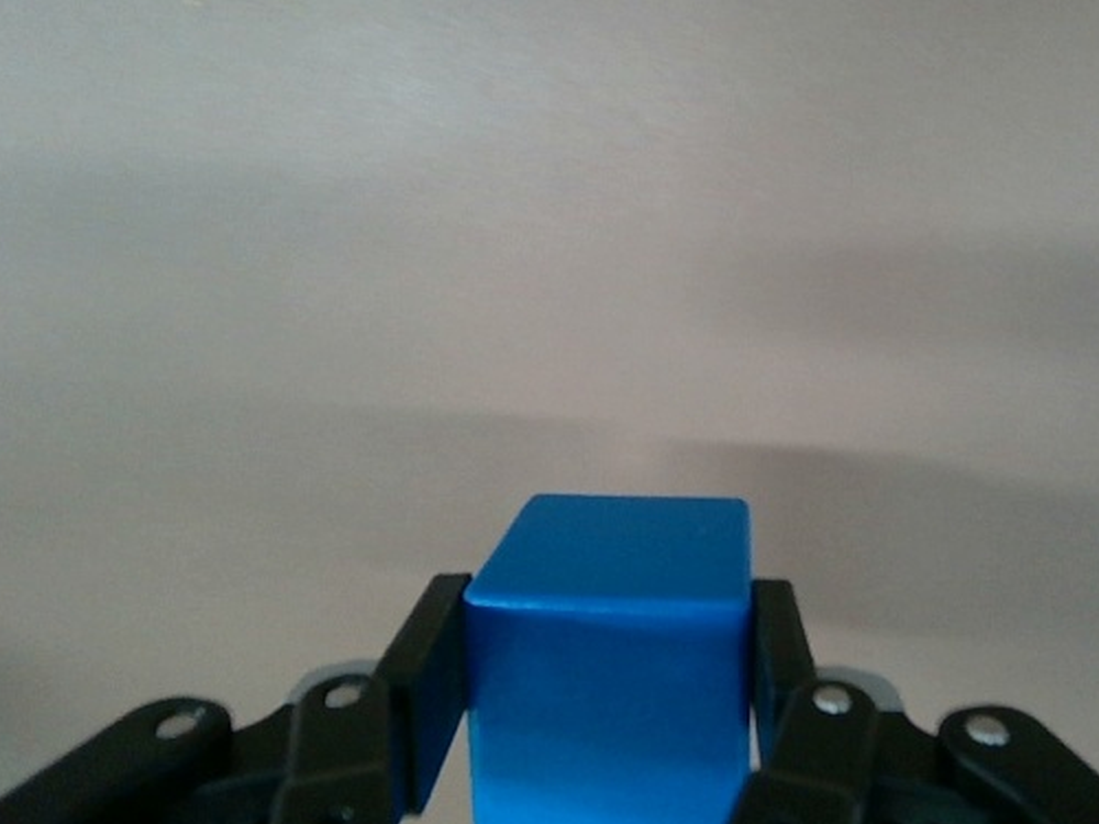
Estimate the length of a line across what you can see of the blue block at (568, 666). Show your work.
Physical size ≈ 4.6 cm
Edges: (469, 666), (746, 666)
Apparent size = 746 − 469 = 277 px
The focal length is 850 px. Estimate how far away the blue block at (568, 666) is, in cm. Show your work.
Distance from the camera = focal length × physical size / apparent size = 850 × 4.6 / 277 = 14.1 cm
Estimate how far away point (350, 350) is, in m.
0.275
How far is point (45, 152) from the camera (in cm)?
27.5
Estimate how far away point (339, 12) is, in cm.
25.6
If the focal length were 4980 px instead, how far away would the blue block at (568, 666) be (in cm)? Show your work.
Distance from the camera = focal length × physical size / apparent size = 4980 × 4.6 / 277 = 82.7 cm
